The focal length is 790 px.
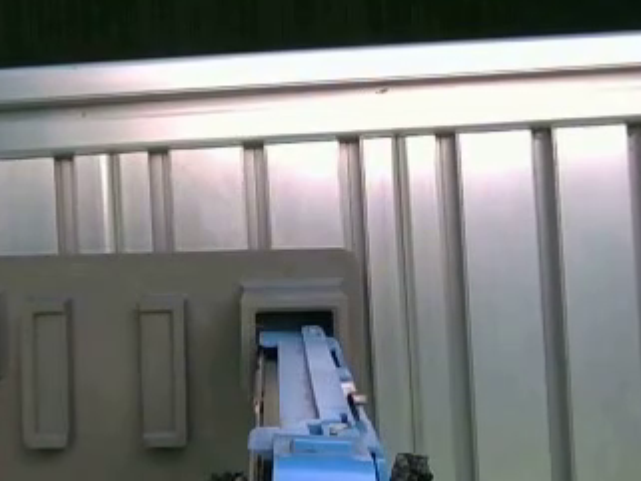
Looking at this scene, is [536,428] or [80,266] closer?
[80,266]

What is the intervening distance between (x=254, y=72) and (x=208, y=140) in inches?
1.34

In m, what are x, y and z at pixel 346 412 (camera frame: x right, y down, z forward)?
(0.005, 0.038, 0.183)

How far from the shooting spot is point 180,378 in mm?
313

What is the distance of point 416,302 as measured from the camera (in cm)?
33.3

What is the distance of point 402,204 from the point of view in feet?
1.08

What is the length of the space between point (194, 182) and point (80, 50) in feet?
2.85

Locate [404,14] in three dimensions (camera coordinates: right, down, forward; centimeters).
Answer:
(12.0, -32.5, 112.5)

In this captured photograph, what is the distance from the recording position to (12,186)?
0.32m

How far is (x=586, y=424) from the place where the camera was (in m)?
0.34

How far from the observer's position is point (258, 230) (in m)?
0.33

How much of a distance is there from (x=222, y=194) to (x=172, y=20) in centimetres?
85.4

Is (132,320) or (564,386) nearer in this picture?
(132,320)

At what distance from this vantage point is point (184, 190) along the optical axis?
0.32 meters

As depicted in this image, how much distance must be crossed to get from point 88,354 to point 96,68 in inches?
4.60

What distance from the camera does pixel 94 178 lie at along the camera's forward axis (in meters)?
0.32

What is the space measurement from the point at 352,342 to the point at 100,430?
107mm

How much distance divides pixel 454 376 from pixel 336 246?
0.07 metres

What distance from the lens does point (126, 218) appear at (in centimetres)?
32.3

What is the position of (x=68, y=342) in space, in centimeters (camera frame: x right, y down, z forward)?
(-10.1, 4.1, 31.3)
